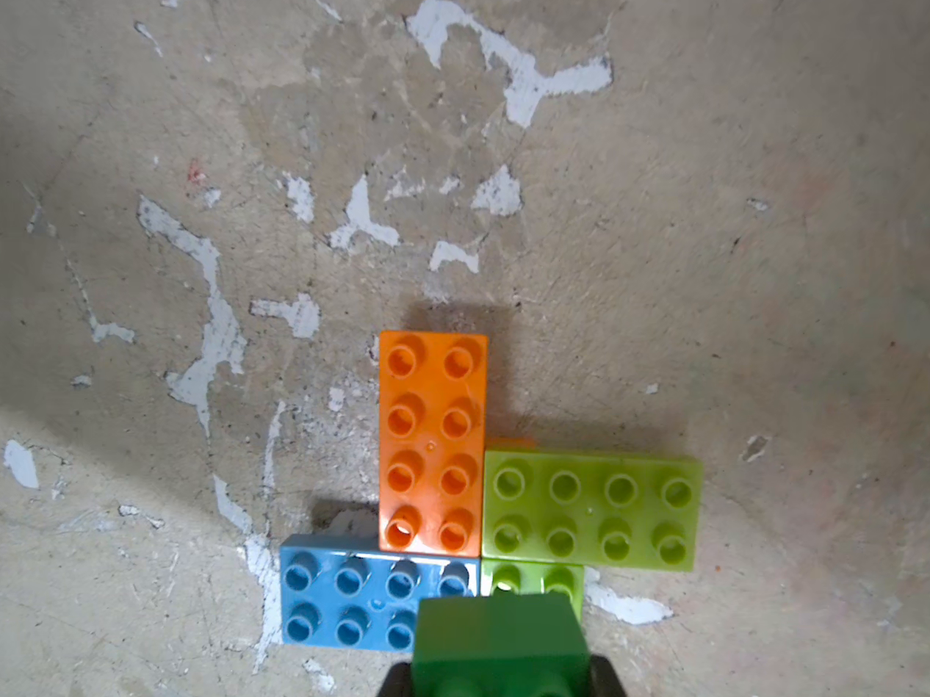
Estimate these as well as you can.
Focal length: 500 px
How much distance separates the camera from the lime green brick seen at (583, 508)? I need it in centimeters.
14.7 centimeters
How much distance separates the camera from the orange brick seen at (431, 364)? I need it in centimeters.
14.4 centimeters
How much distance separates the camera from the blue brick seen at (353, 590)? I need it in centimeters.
15.4 centimeters
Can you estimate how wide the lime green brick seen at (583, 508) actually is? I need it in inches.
1.2 inches
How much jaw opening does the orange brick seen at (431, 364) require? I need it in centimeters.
3.1 centimeters
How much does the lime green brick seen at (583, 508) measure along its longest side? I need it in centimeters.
6.3 centimeters
